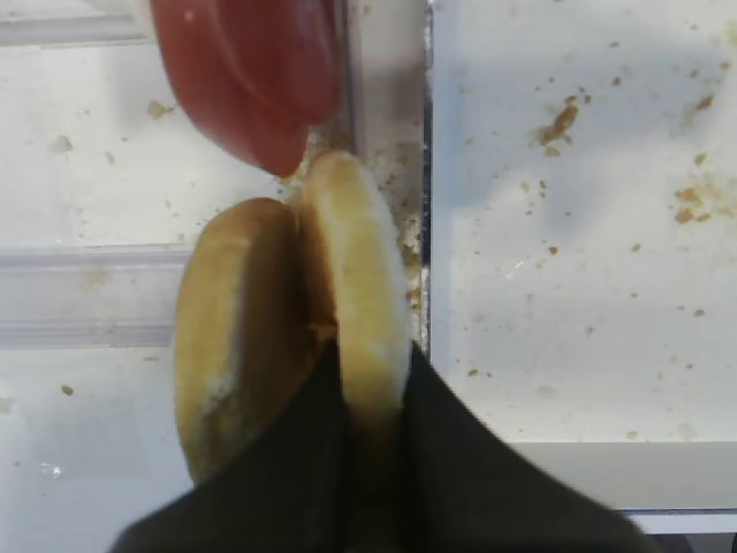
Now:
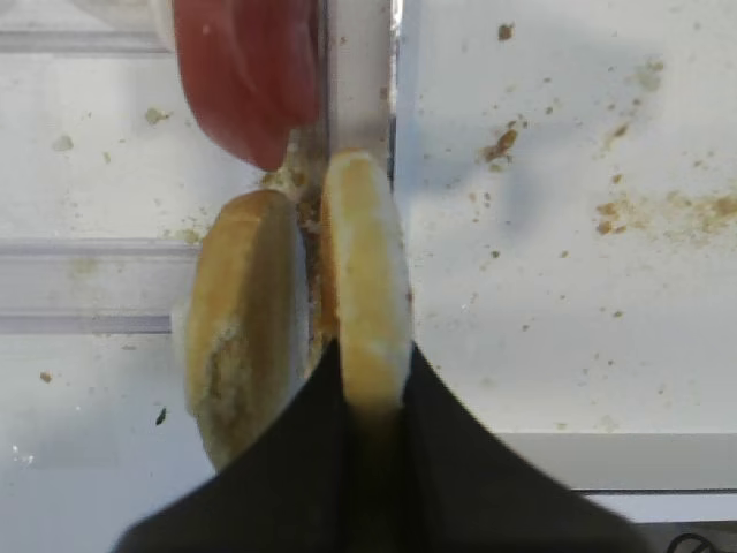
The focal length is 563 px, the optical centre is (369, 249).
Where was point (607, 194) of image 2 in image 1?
[688, 177]
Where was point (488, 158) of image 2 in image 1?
[544, 140]
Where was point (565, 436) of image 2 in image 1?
[634, 447]
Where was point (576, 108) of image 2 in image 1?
[651, 76]
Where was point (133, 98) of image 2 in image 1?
[132, 90]
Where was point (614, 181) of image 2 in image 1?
[696, 162]
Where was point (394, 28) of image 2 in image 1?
out of view
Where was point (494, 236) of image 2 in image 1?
[552, 230]
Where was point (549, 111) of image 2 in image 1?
[617, 81]
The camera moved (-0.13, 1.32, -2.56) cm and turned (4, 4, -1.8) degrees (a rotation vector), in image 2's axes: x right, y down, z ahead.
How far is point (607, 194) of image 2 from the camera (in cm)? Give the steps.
Match in image 1: (688, 177)
Lens distortion: small
Without the rotation = (688, 177) rotated by (-4, -4, 1.8) degrees = (638, 228)
Shift in y = 228 - 194 = 34 px
Pixels from centre = 228 - 249 = -21 px
Depth = (focal length * move down - pixels from centre * move ahead) / shift = (563 * 1.32 - (-21) * (-2.56)) / 34 = (743.16 - 53.76) / 34 = 689.4 / 34 = 20.3 cm
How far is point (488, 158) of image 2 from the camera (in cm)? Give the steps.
Match in image 1: (544, 140)
Lens distortion: small
Without the rotation = (544, 140) rotated by (-4, -4, 1.8) degrees = (503, 187)
Shift in y = 187 - 158 = 29 px
Pixels from centre = 187 - 249 = -62 px
Depth = (focal length * move down - pixels from centre * move ahead) / shift = (563 * 1.32 - (-62) * (-2.56)) / 29 = (743.16 - 158.72) / 29 = 584.44 / 29 = 20.2 cm
